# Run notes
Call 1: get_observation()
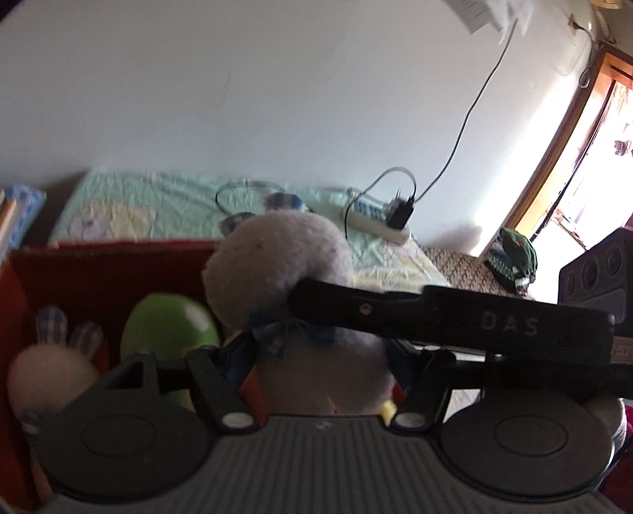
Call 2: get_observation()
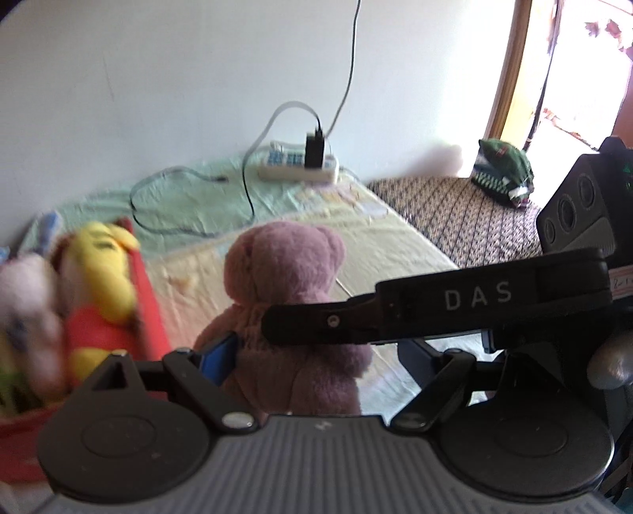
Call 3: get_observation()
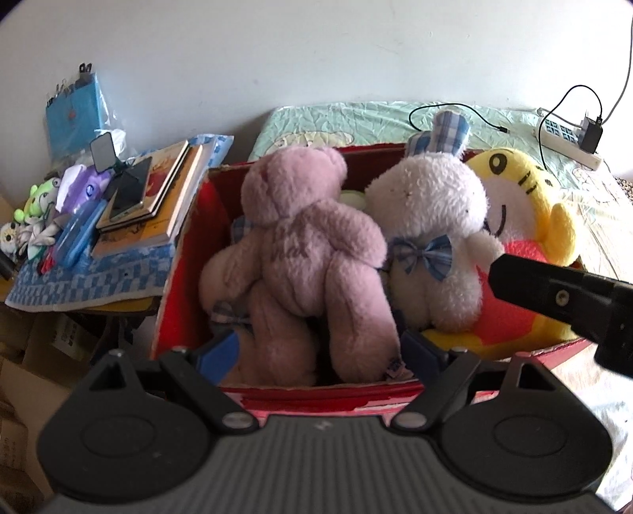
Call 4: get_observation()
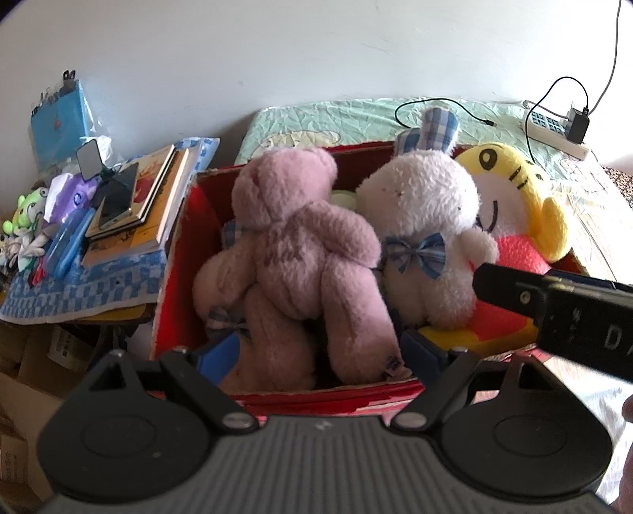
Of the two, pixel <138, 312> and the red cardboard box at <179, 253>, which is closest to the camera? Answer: The closer one is the red cardboard box at <179, 253>.
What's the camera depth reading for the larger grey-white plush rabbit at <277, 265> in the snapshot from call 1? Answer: 123 mm or so.
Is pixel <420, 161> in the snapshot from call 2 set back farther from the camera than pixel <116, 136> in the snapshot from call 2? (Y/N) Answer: Y.
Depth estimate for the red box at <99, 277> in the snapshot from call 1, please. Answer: Its depth is about 186 mm.
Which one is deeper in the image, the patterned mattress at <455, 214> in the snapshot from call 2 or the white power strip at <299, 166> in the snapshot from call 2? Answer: That would be the patterned mattress.
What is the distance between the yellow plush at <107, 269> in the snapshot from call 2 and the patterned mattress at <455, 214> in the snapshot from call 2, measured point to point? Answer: roughly 884 mm
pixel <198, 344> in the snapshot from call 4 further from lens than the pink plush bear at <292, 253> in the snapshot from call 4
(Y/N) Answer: Y.
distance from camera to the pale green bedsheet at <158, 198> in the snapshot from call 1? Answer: 464 mm or so.
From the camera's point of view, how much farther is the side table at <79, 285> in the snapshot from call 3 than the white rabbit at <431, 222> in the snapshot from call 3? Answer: The side table at <79, 285> in the snapshot from call 3 sits 200 mm further back.
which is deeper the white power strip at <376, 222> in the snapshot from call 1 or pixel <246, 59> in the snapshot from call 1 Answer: The more distant is the white power strip at <376, 222> in the snapshot from call 1.
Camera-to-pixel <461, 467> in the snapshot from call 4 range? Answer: The depth is 42 mm.
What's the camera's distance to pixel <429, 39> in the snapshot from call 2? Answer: Close to 698 mm.
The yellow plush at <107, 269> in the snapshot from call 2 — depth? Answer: The depth is 167 mm.
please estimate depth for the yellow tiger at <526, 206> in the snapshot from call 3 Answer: 165 mm.
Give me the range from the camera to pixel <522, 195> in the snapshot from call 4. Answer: Close to 167 mm.
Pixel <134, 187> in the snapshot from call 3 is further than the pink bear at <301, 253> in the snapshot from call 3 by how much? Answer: By about 275 mm.
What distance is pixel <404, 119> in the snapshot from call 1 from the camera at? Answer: I'd say 703 mm.
